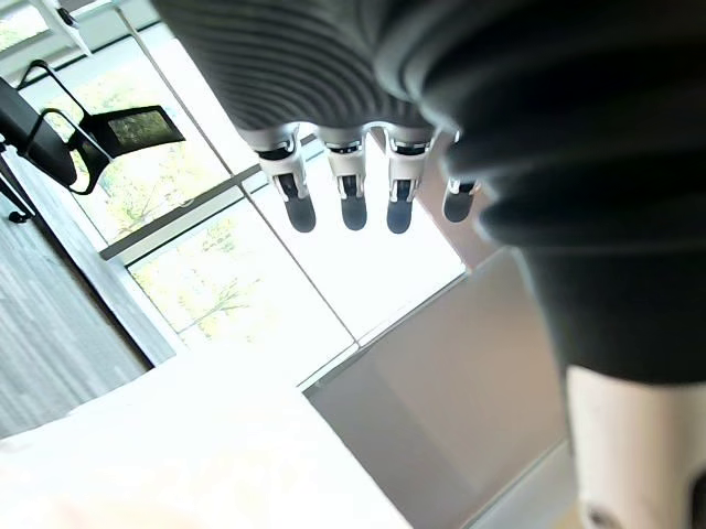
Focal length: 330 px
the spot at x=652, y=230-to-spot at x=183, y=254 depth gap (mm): 2119
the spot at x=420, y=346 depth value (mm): 2130
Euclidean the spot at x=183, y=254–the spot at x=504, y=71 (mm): 2425
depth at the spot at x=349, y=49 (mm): 68
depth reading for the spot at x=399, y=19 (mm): 55
